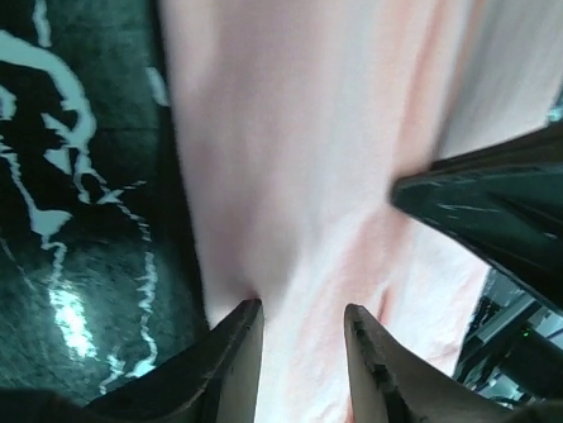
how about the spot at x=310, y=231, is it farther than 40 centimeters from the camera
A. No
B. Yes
A. No
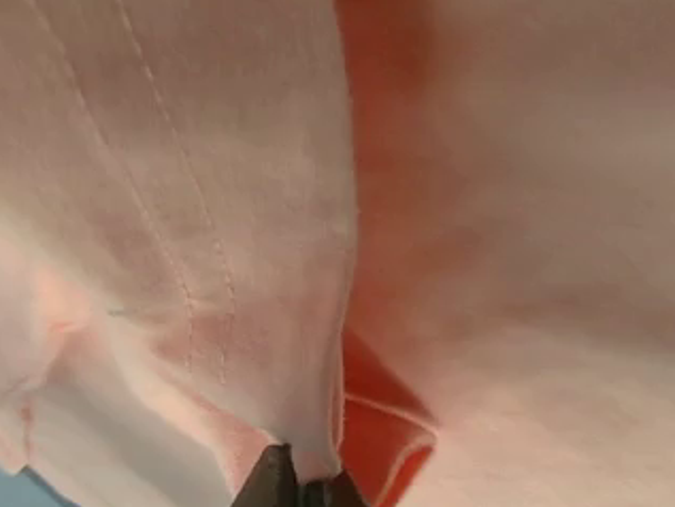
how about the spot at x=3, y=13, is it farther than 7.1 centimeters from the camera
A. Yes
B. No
A. Yes
